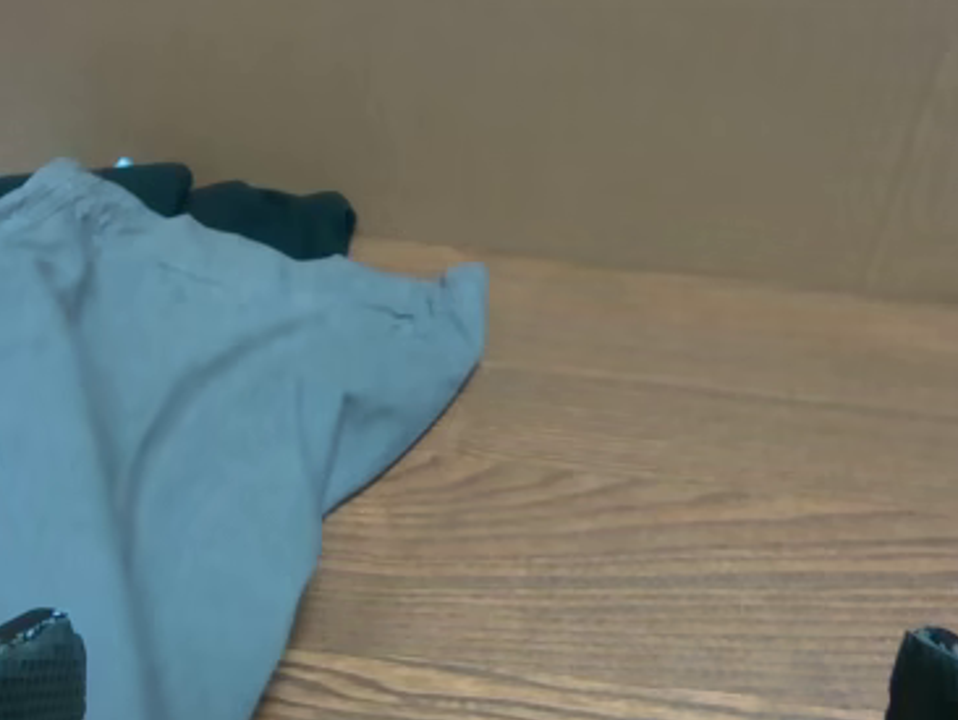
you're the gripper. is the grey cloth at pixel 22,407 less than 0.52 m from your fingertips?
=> yes
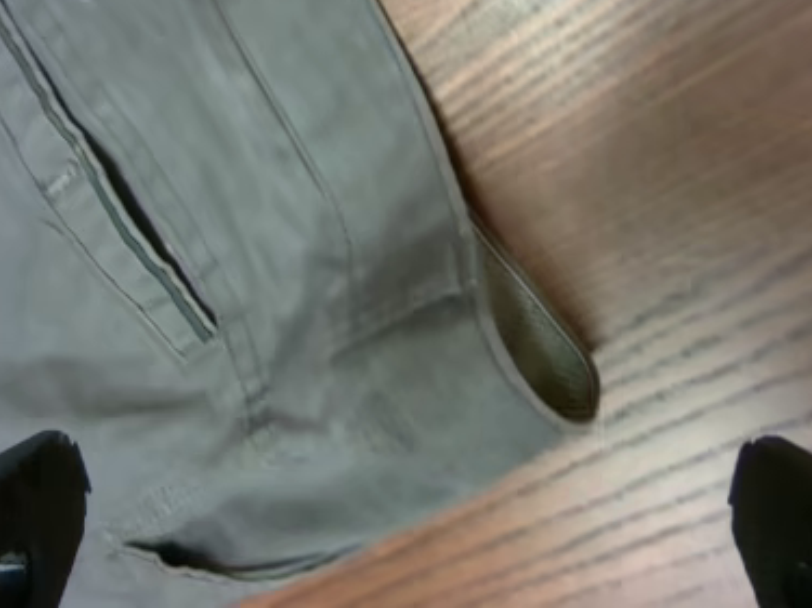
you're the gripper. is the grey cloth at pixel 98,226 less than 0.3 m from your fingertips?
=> yes
